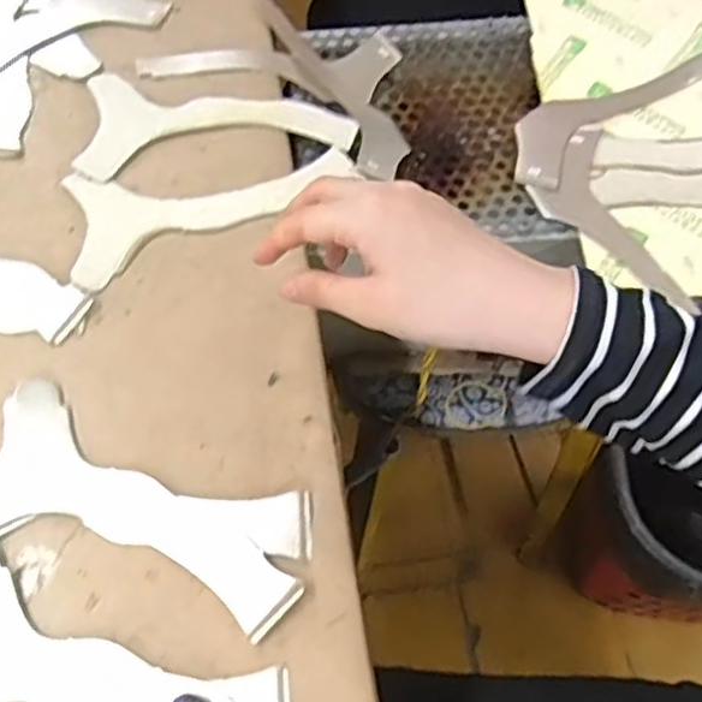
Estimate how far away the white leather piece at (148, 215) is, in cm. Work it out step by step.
Edges: (75, 200), (357, 172)
Actual span ≈ 18.4 cm
Span in the image = sqrt((357 - 75)^2 + (200 - 172)^2) = 283 px
Focal length ≈ 780 px
Depth = focal length * actual span / span in the image = 780 * 18.4 / 283 = 50.7 cm
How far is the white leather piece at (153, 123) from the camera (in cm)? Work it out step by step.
Edges: (89, 90), (357, 130)
Actual span ≈ 18.5 cm
Span in the image = sqrt((357 - 89)^2 + (130 - 90)^2) = 271 px
Depth = focal length * actual span / span in the image = 780 * 18.5 / 271 = 53.2 cm
